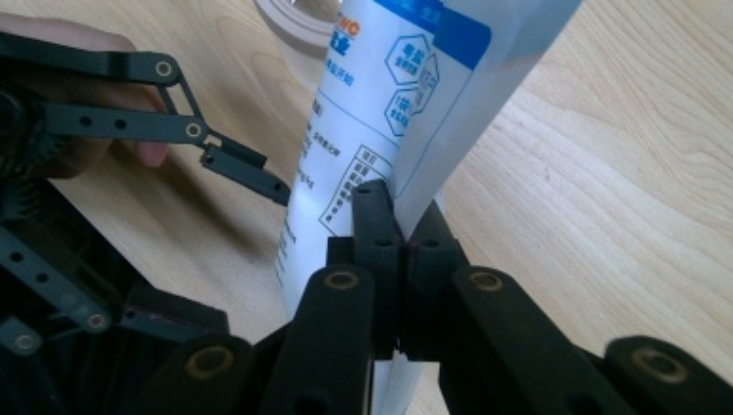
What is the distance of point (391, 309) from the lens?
8.3cm

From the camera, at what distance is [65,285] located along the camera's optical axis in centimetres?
13.7

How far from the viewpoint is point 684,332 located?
0.257m

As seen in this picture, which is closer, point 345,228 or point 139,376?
point 345,228

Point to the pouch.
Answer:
(398, 116)

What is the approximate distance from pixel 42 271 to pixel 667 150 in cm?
31.8

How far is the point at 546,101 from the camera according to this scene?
9.73 inches

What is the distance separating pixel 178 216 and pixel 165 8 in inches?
4.84

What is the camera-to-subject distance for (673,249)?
0.255 metres

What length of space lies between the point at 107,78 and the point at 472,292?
139mm

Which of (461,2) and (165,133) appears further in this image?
(165,133)

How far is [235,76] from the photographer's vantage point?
23.8 centimetres

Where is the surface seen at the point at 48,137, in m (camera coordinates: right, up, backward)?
(-0.104, 0.023, -0.130)

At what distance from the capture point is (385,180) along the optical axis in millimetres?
128

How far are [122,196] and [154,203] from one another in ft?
0.065

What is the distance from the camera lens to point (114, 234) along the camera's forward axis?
0.240 meters

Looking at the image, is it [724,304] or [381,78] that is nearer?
[381,78]

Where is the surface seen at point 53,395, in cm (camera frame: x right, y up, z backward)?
(-19.9, -12.0, -25.6)
